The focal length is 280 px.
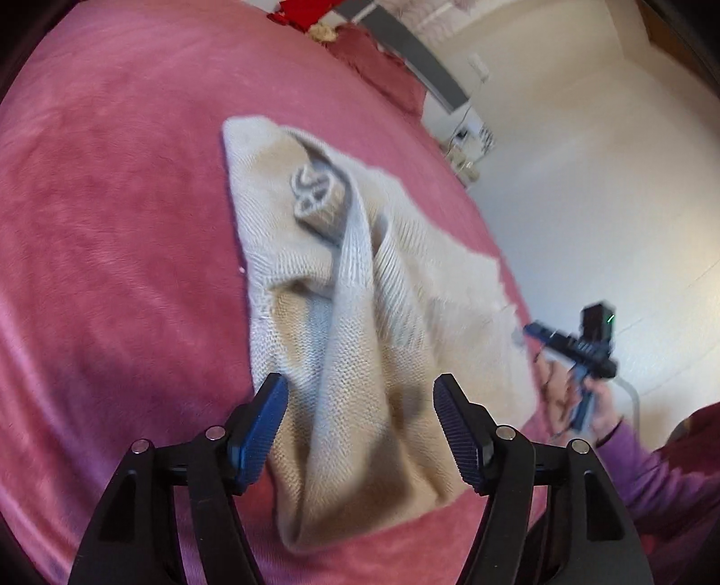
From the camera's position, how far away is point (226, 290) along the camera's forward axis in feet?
0.406

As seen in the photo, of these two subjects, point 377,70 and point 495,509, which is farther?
point 377,70

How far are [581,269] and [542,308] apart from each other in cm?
36.9

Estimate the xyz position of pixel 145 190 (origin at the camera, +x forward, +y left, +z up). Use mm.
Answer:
(105, 112, 59)

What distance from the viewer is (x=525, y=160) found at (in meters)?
1.690

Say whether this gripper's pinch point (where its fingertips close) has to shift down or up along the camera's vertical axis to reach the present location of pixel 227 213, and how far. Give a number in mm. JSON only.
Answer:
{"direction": "up", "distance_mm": 86}

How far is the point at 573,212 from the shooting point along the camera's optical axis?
54.46 inches

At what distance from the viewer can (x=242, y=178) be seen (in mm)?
147

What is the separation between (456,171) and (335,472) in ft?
7.318

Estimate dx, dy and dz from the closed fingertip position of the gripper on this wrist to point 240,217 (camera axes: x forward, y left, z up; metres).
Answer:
(0.008, 0.065, 0.082)

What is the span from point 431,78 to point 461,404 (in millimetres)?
2021

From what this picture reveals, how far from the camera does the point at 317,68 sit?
51.2cm

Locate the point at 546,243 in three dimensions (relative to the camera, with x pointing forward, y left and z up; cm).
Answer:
(152.7, -126.7, 39.8)

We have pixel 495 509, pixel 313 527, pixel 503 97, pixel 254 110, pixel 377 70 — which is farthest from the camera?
pixel 503 97

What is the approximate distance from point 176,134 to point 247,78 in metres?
0.193

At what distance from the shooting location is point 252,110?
0.687 ft

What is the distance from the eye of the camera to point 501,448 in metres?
0.070

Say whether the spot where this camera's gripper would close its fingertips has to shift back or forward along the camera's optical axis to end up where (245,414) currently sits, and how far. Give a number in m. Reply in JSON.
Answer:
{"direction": "back", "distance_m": 0.047}

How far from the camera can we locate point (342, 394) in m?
0.110

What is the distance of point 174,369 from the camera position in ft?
0.298

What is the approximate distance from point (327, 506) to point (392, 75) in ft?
5.774

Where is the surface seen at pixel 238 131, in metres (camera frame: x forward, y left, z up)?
(0.161, 0.087, 0.125)

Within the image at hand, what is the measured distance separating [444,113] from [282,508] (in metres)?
2.185

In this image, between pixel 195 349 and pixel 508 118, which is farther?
pixel 508 118

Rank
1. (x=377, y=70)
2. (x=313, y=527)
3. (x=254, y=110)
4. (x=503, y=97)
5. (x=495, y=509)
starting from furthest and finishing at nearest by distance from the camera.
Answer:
(x=503, y=97)
(x=377, y=70)
(x=254, y=110)
(x=313, y=527)
(x=495, y=509)

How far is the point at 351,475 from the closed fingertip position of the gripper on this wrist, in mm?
48

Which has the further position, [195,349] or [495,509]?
[195,349]
